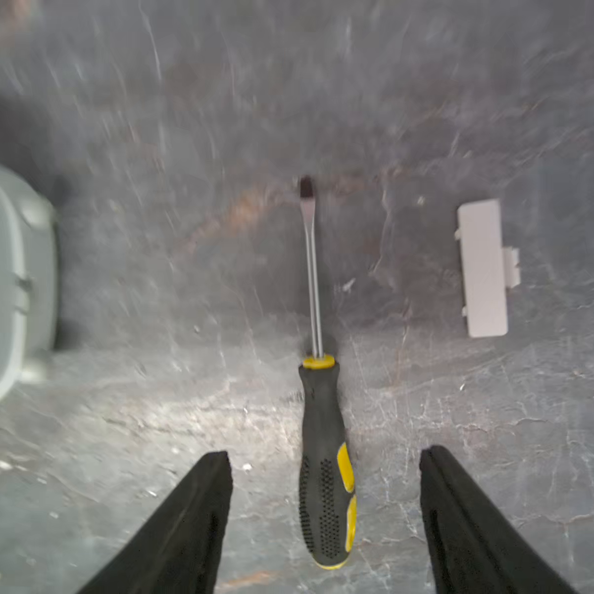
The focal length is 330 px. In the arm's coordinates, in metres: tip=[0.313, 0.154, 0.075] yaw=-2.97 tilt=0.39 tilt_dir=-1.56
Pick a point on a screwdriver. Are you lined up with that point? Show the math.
Screwdriver: pixel (326, 477)
Spot straight below the gripper: (319, 406)
Gap right in the image ≈ 0.003 m
Gap up in the image ≈ -0.027 m
Image right, in the arm's axes = (cos(yaw), sin(yaw)) = (cos(-2.97), sin(-2.97)) = (-0.985, -0.171)
Image up, in the arm's axes = (-sin(yaw), cos(yaw)) = (0.171, -0.985)
Move = gap right × image right + gap up × image up = 0.003 × (-0.985, -0.171) + (-0.027) × (0.171, -0.985) = (-0.008, 0.026) m
New position = tip + move = (0.313, 0.154) + (-0.008, 0.026) = (0.305, 0.180) m
Length of the move = √((-0.008)² + 0.026²) = 0.027 m
Lined up (within 0.02 m)? 0.027 ≥ 0.02, so no
